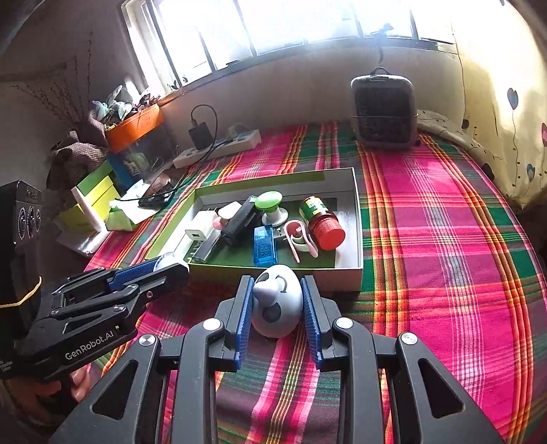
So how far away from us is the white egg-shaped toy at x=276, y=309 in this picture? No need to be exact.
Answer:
About 106 mm.
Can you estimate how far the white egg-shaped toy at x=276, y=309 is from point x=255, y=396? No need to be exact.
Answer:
About 91 mm.
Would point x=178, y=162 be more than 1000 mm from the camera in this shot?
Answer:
No.
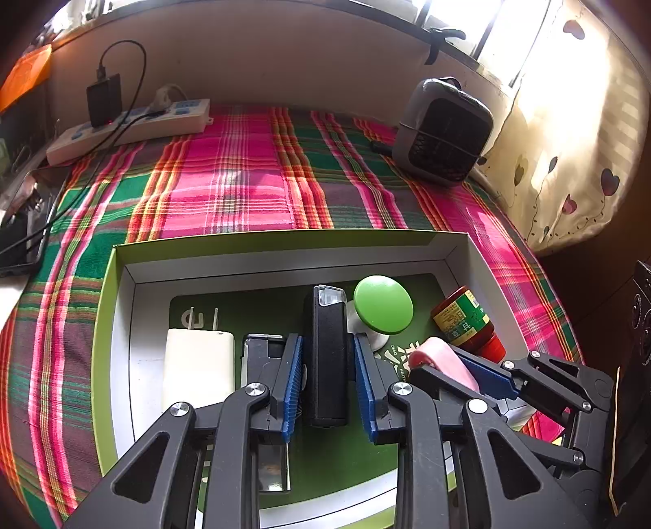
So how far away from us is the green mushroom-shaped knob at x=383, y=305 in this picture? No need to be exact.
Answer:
About 122 mm.
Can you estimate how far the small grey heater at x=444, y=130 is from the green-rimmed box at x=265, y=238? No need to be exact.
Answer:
About 254 mm.
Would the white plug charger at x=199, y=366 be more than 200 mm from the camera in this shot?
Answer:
No.
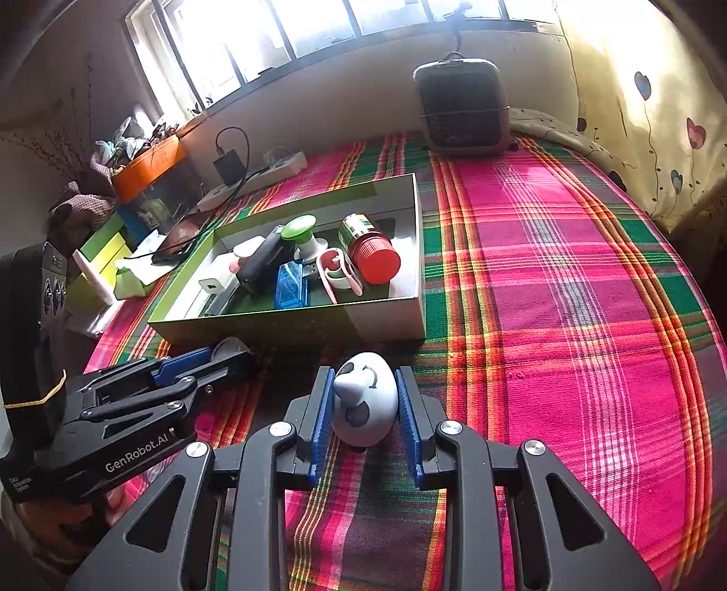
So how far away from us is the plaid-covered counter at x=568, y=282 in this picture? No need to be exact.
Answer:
About 145 mm.
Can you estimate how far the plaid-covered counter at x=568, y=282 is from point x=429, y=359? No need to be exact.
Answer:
About 108 mm.
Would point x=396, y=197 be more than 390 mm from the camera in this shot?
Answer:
No.
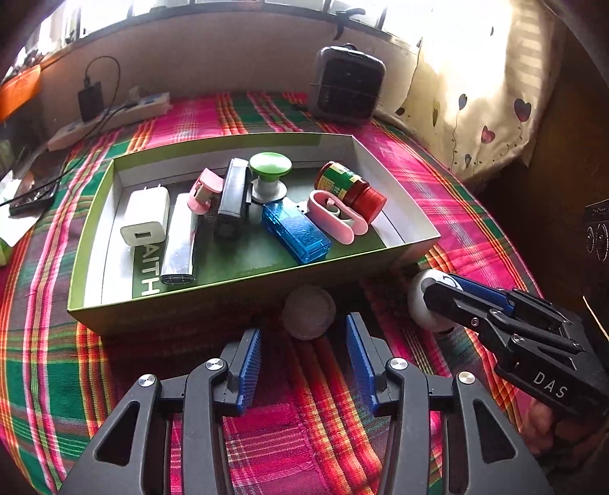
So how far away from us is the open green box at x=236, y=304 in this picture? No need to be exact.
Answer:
About 120 mm.
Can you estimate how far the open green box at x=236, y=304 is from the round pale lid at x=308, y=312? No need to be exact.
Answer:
About 39 mm.
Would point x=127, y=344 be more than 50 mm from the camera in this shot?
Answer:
Yes.
